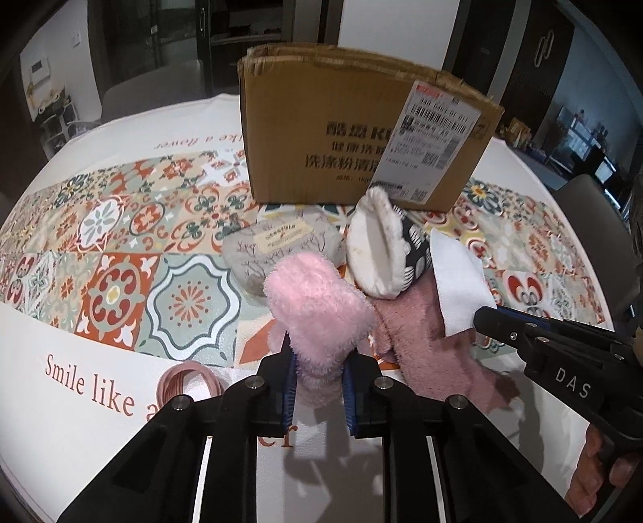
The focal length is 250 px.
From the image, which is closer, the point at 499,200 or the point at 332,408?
the point at 332,408

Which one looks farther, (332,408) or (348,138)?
(348,138)

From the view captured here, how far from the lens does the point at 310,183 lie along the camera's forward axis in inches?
8.93

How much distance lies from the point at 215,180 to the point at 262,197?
0.086 metres

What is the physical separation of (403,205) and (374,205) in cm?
7.9

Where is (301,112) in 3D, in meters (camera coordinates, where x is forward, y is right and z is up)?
(0.161, -0.013, 0.125)

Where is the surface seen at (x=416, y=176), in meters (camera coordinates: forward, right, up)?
(0.220, 0.098, 0.097)

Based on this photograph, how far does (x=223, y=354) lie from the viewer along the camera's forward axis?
16.6 cm

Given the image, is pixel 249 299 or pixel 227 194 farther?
pixel 227 194

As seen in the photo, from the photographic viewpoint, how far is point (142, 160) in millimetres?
297

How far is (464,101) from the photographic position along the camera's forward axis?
144 millimetres

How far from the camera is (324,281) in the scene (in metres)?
0.095

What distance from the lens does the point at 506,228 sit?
0.279m

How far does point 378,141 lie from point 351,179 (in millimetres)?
48

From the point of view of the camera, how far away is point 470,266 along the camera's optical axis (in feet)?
0.522

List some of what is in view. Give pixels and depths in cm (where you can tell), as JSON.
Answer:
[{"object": "darker pink fluffy towel", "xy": [434, 350], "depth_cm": 16.2}, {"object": "pink ring-shaped band", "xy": [189, 382]}, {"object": "grey printed pouch", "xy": [281, 246], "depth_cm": 19.6}, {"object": "cardboard box", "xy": [354, 129], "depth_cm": 17.6}, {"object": "fluffy light pink cloth", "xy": [318, 306], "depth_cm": 8.9}, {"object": "tile-patterned cloth", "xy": [121, 241], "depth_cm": 21.0}]

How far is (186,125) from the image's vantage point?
36.4 centimetres

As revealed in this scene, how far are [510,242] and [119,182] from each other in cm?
57.7
